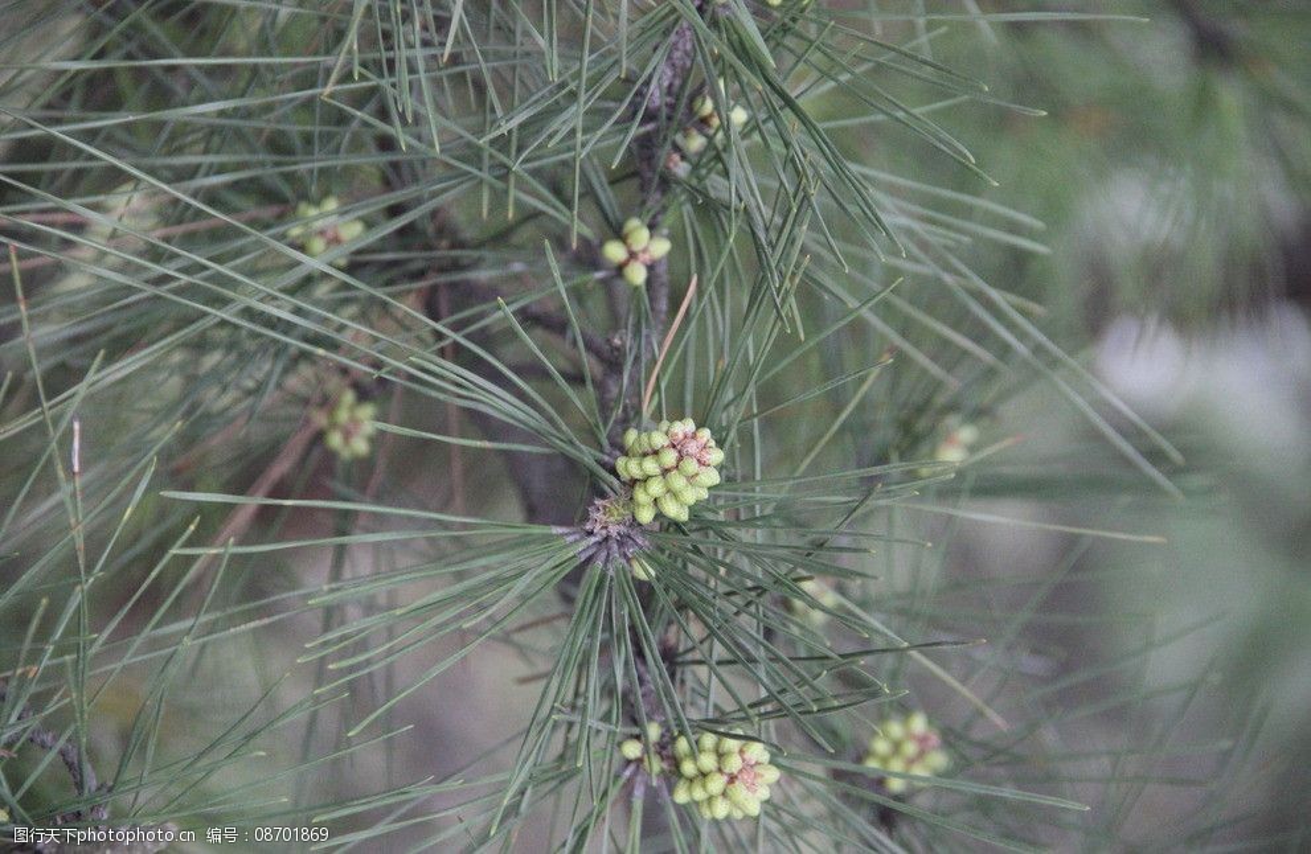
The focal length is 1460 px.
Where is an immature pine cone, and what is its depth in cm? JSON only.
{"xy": [668, 468], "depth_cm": 34.6}
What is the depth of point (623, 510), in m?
0.358
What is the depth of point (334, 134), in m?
0.470
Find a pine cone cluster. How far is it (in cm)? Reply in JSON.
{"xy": [708, 771], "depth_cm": 37.0}
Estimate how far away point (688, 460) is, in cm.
34.2
